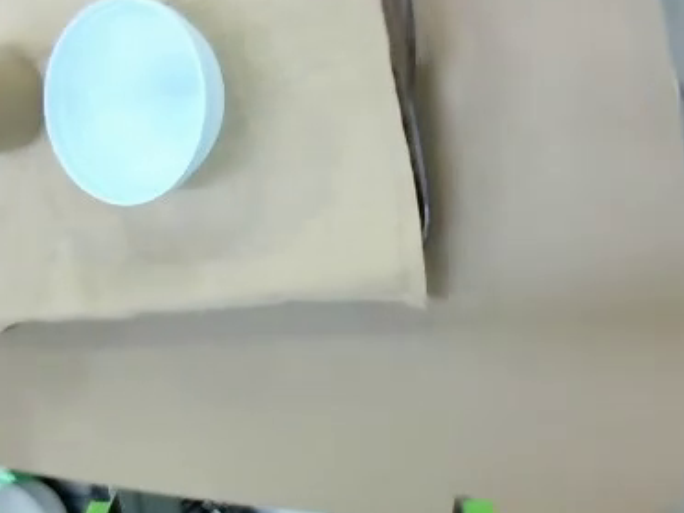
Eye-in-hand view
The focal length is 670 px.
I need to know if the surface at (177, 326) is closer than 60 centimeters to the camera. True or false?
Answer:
True
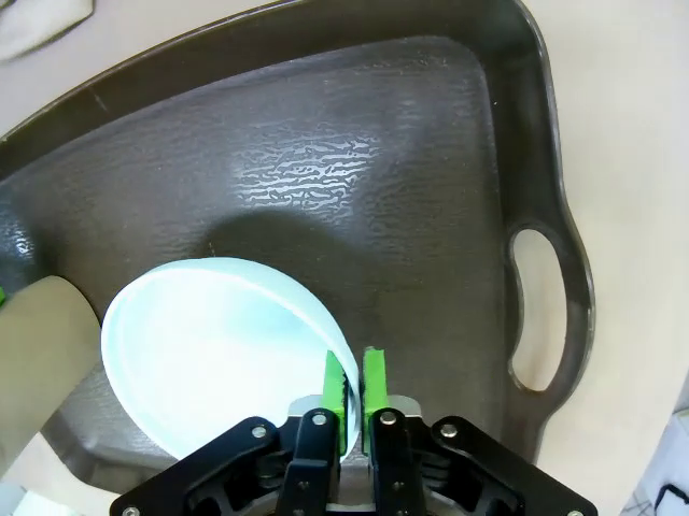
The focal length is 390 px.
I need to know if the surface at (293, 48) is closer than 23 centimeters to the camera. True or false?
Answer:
True
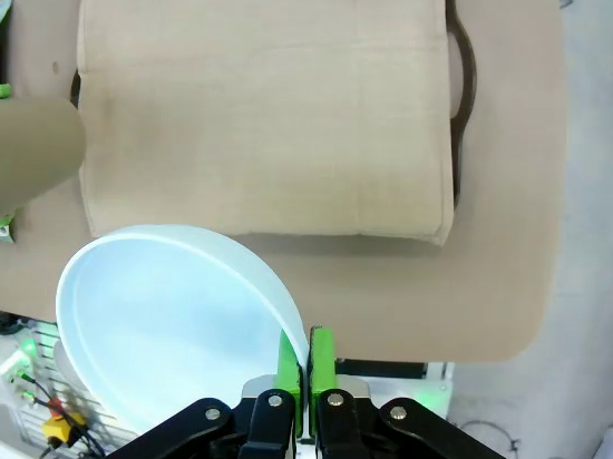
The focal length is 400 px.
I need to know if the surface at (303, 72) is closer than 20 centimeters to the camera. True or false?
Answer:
False
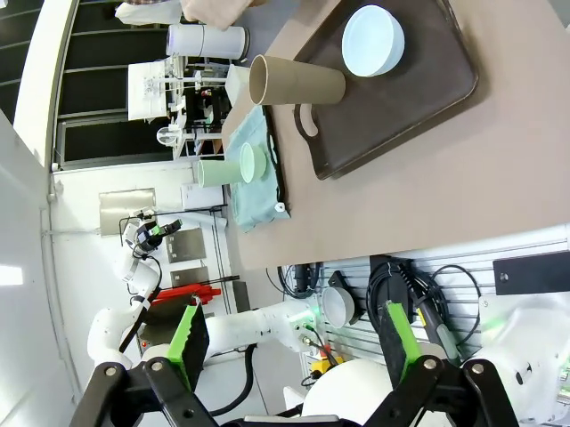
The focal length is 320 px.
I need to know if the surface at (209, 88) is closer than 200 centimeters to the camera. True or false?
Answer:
False
